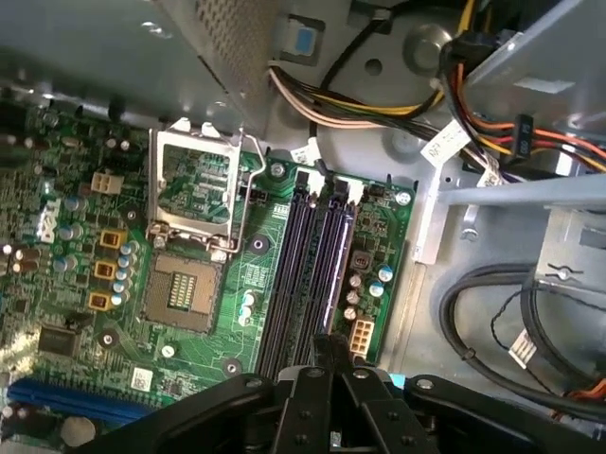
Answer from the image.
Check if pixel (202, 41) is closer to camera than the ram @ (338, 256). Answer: yes
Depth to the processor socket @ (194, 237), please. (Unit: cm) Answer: 20.8
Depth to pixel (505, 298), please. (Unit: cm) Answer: 22.9
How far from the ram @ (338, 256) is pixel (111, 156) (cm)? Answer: 14.0
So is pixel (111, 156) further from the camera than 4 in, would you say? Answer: yes
